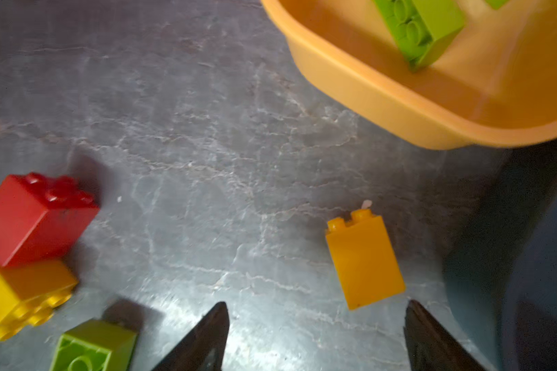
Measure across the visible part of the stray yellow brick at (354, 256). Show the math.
Physical size ≈ 3.2 cm
Endpoints: (334, 263), (391, 244)
Size in pixels = √((391 − 334)² + (263 − 244)²) = 60 px
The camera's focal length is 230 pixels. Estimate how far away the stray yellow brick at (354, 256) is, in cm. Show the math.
Depth = focal length × physical size ÷ size in pixels = 230 × 3.2 ÷ 60 = 12.3 cm
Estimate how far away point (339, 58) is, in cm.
9.2
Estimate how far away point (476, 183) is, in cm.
15.3
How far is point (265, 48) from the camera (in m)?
0.16
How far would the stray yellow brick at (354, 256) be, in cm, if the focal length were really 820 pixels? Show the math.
Depth = focal length × physical size ÷ size in pixels = 820 × 3.2 ÷ 60 = 43.7 cm
